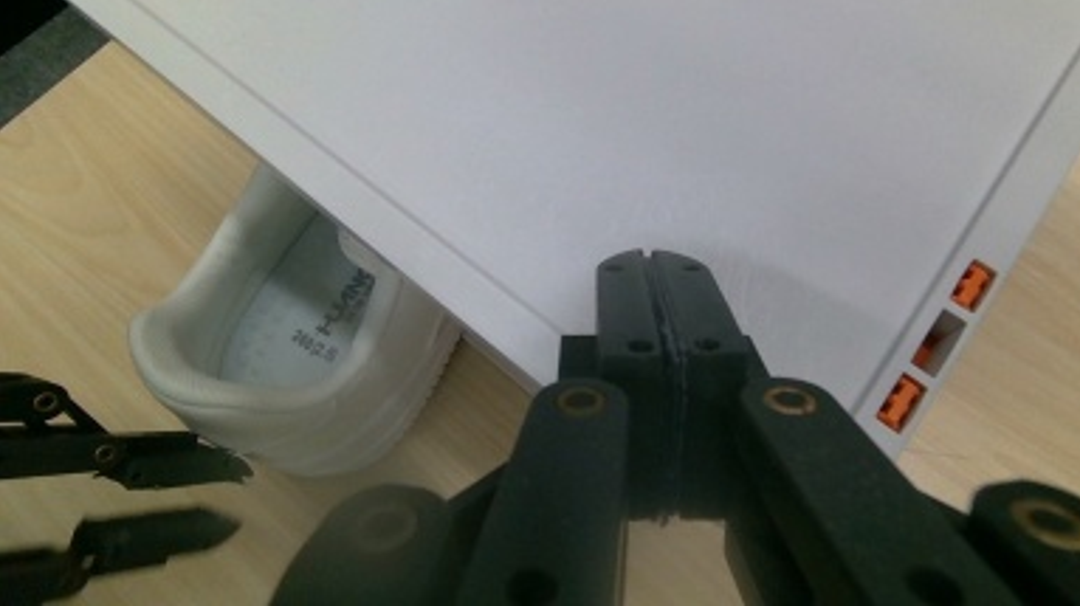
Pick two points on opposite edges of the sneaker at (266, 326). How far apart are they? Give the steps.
Real span ≈ 10.6 cm
Endpoints: (193, 267), (402, 435)
Span in the image = √((402 - 193)² + (435 - 267)²) = 268 px
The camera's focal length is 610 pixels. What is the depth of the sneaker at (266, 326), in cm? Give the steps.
Distance from the camera = focal length · real span / span in the image = 610 · 10.6 / 268 = 24.1 cm
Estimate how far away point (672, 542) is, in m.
0.254
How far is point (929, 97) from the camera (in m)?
0.124
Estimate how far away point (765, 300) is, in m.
0.112
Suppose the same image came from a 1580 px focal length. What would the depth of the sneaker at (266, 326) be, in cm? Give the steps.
Distance from the camera = focal length · real span / span in the image = 1580 · 10.6 / 268 = 62.5 cm
